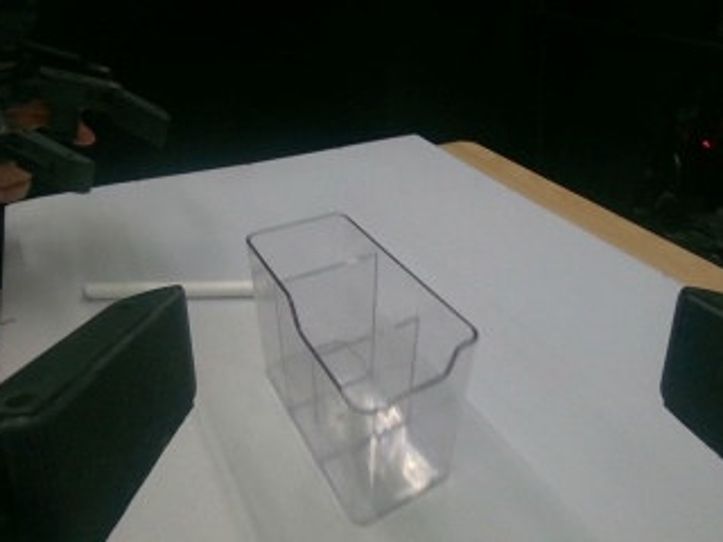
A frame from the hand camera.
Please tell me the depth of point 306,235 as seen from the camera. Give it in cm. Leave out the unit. 28.5
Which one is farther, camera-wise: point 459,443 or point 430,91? point 430,91
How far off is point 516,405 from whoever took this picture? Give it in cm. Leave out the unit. 31.0
